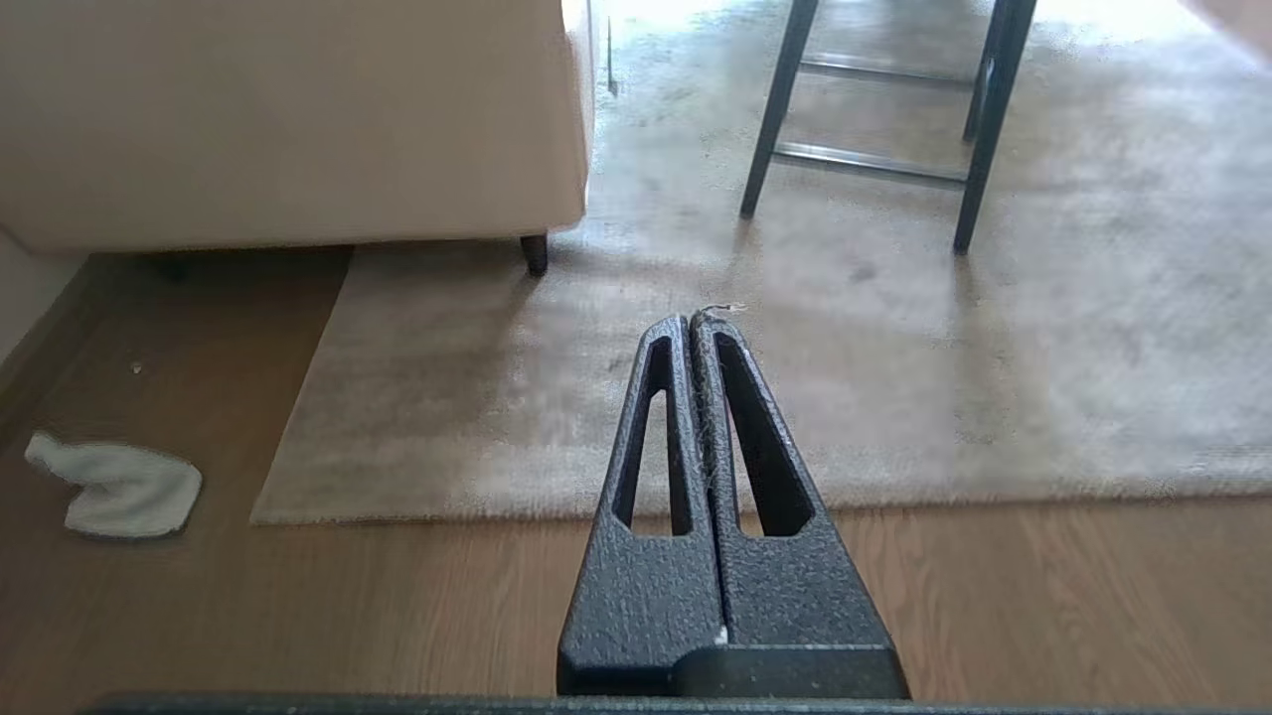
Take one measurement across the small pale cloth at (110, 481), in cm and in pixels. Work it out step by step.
True span ~ 12.1 cm
Edge pixels: (102, 536), (117, 443)
Apparent span = sqrt((117 - 102)**2 + (536 - 443)**2) = 94 px
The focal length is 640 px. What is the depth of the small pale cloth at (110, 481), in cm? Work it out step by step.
Depth = focal length * true span / apparent span = 640 * 12.1 / 94 = 82.4 cm
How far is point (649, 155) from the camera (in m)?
1.31
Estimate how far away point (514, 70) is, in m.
0.76
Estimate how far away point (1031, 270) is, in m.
1.07
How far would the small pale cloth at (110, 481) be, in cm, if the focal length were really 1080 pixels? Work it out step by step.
Depth = focal length * true span / apparent span = 1080 * 12.1 / 94 = 139.0 cm
